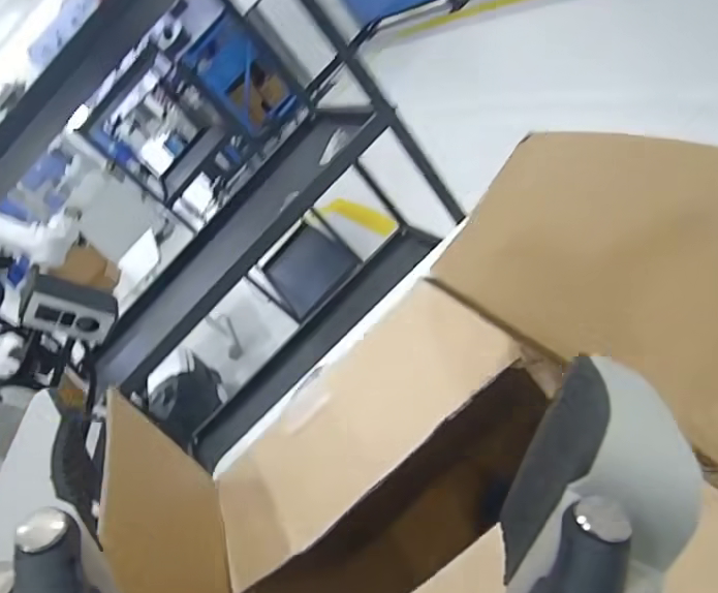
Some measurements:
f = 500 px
Operator: Is the spot at pixel (607, 226) or is the spot at pixel (381, 582) the farther one from the camera?
Robot: The spot at pixel (381, 582)
Operator: From the camera's point of view, is the spot at pixel (71, 455) more than 5.1 centimeters away? Reply YES or NO.
Robot: YES
Operator: From where this photo was taken, how far away is the spot at pixel (603, 307) in cm?
Robot: About 25.1 centimeters
Operator: Work out how far the spot at pixel (603, 307) is from the spot at pixel (578, 145). (Unit: cm)
Robot: About 12.6 centimeters
Operator: In the actual world, the spot at pixel (660, 344) is how far from the spot at pixel (408, 416) in cm?
Robot: About 14.4 centimeters
